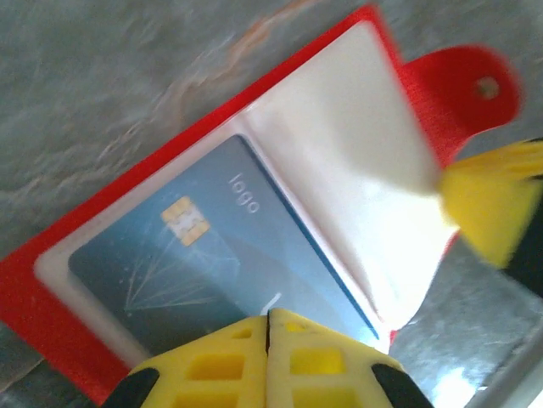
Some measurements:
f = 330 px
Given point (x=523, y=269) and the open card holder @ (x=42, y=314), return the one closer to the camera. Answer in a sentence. The open card holder @ (x=42, y=314) sits closer.
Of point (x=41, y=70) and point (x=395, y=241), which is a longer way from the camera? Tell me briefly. point (x=395, y=241)
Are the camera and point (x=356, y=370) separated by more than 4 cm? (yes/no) yes
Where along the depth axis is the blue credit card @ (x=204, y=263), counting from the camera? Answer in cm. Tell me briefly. Approximately 8.7 cm.
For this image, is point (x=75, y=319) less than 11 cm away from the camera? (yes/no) yes
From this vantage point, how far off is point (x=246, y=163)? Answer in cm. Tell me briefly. Looks like 9.3 cm.
